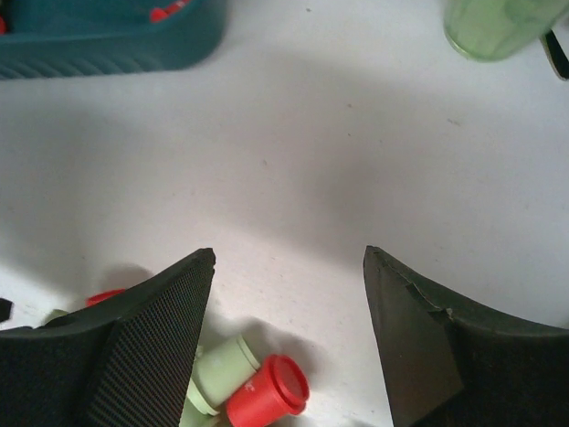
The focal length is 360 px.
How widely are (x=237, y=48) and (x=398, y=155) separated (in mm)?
145

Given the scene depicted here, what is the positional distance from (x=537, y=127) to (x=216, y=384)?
26.7cm

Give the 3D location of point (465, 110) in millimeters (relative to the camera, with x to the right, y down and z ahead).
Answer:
(127, -72, 248)

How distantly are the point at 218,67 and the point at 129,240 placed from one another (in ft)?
0.471

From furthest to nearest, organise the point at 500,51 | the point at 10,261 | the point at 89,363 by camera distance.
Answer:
the point at 10,261
the point at 500,51
the point at 89,363

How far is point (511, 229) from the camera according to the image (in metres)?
0.233

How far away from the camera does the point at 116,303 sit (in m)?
0.090

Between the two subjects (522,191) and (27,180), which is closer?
(522,191)

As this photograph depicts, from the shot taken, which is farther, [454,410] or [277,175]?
[277,175]

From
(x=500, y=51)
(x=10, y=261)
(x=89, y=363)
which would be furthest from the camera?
(x=10, y=261)

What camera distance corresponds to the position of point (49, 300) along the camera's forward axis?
253 millimetres

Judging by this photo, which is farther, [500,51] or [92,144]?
[92,144]

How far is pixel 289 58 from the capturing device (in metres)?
0.267

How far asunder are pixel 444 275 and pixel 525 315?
2.18 inches

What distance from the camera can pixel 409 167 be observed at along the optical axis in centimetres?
24.5

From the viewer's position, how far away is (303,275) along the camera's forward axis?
240 millimetres

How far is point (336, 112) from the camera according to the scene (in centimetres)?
25.7

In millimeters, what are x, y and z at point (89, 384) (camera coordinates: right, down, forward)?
(-34, 30, 63)

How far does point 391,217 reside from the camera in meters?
0.241

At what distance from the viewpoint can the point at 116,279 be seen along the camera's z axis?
251 mm

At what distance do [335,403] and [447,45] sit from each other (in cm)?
25.9

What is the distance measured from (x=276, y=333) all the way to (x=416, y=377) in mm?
158

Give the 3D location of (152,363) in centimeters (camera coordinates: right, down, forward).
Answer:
(-3.3, 3.8, 9.0)
